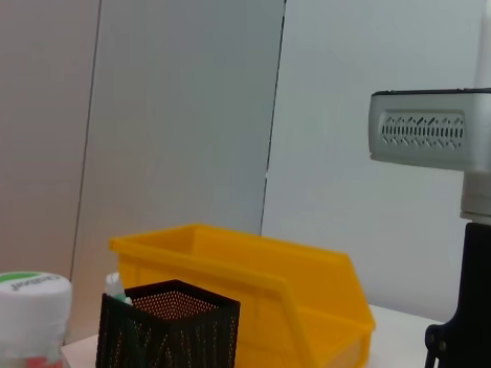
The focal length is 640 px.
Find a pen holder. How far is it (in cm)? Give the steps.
Pixel: (168, 326)
Edges: (99, 324), (238, 324)
Size in pixels = 238 - 99 = 139 px
Physical size ≈ 9.7 cm
Depth = focal length · physical size / size in pixels = 640 · 9.7 / 139 = 44.7 cm
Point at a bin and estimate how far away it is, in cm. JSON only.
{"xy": [261, 285], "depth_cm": 51.2}
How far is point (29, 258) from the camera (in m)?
0.585
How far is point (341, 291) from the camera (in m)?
0.612
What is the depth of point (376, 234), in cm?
92.3
